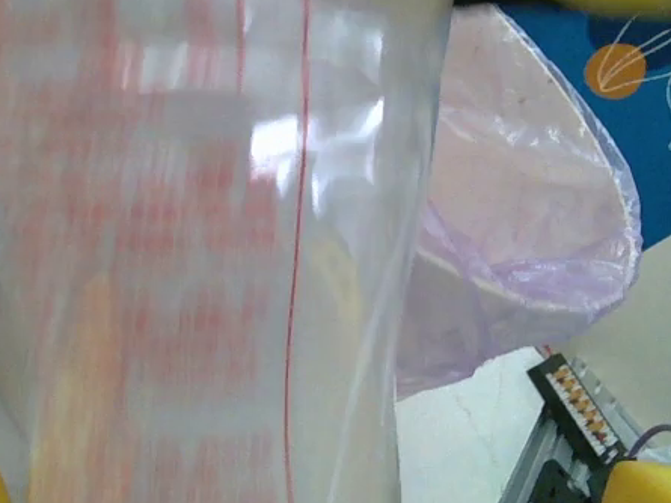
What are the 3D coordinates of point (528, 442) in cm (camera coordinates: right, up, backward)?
(20.8, -20.7, -64.7)

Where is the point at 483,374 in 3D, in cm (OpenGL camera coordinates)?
(16.3, -13.7, -66.6)

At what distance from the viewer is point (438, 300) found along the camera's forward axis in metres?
0.176

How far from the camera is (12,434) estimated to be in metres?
0.339

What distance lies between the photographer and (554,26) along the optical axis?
27.80 inches

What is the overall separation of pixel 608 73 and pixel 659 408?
0.432m

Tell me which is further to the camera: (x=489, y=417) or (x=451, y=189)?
(x=489, y=417)

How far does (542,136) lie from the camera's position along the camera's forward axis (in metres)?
0.339

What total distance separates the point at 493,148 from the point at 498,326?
0.640 ft

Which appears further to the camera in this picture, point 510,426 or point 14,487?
point 510,426

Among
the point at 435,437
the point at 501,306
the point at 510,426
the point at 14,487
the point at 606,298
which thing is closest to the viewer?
the point at 501,306

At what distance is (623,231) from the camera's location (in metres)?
0.274

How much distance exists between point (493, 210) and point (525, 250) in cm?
3.8

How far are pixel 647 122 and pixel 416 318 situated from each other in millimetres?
621

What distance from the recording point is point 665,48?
0.658 meters

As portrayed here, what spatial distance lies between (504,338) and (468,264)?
4.0 cm

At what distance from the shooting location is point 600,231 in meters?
0.284

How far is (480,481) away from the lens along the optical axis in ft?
1.855

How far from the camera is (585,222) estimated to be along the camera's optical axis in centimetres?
29.2

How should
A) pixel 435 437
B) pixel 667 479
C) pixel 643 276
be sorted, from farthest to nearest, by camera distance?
pixel 643 276 → pixel 435 437 → pixel 667 479

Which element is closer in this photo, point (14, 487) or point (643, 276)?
point (14, 487)

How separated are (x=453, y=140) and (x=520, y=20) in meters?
0.431

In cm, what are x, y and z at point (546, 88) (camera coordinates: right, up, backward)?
(11.7, 9.1, -34.1)
